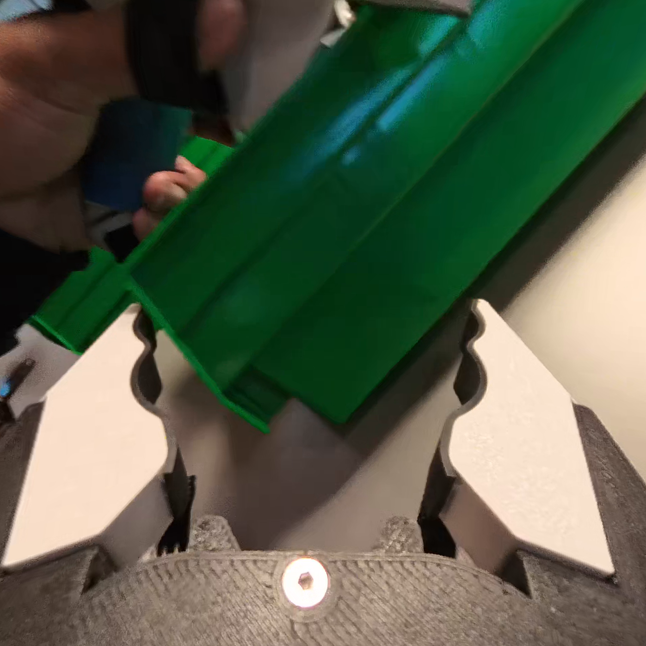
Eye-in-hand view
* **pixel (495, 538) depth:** 6.3 centimetres
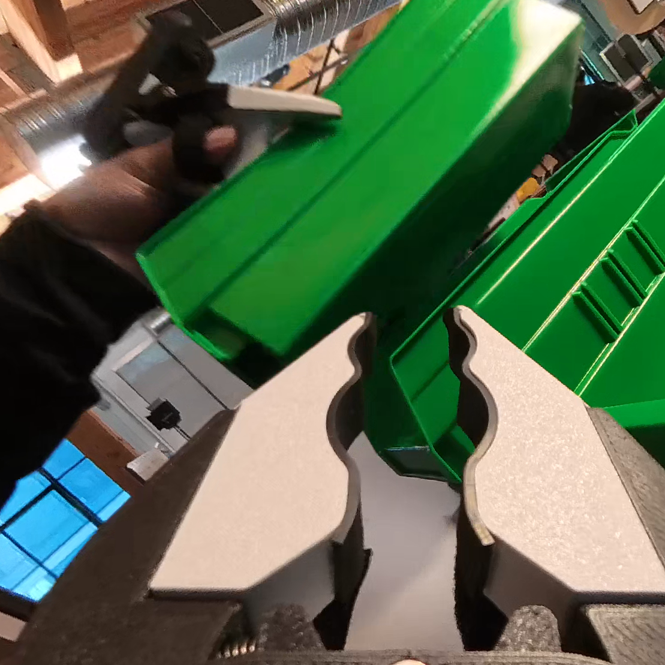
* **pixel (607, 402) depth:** 16.5 centimetres
